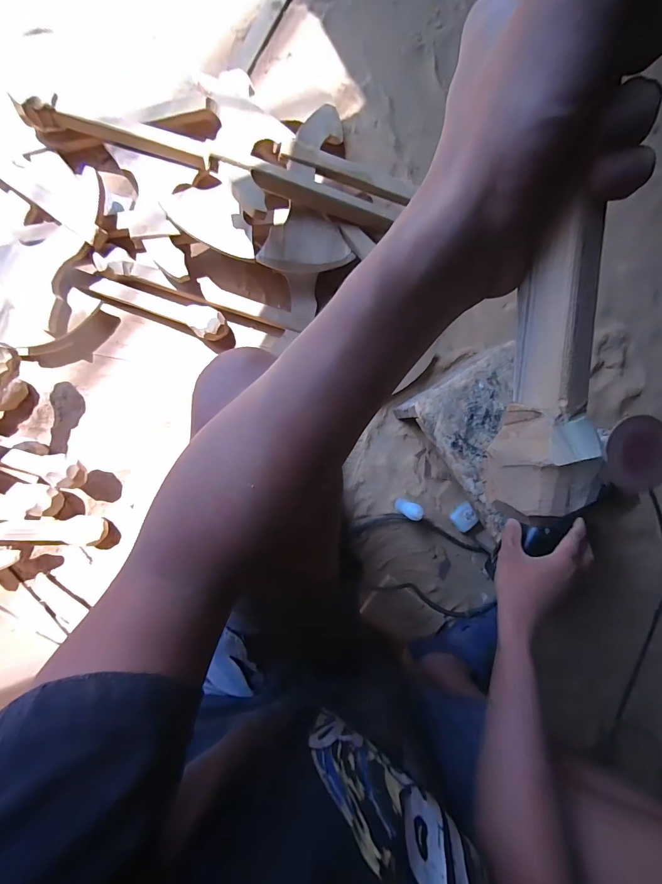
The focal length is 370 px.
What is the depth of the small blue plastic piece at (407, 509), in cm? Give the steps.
Edge pixels: (394, 502), (424, 517)
Actual size ≈ 6.0 cm
Apparent size = √((424 − 394)² + (517 − 502)²) = 34 px
Distance = focal length × actual size ÷ apparent size = 370 × 6.0 ÷ 34 = 65.3 cm
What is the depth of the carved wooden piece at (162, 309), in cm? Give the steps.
Edge pixels: (91, 282), (228, 333)
Actual size ≈ 24.7 cm
Apparent size = √((228 − 91)² + (333 − 282)²) = 146 px
Distance = focal length × actual size ÷ apparent size = 370 × 24.7 ÷ 146 = 62.6 cm
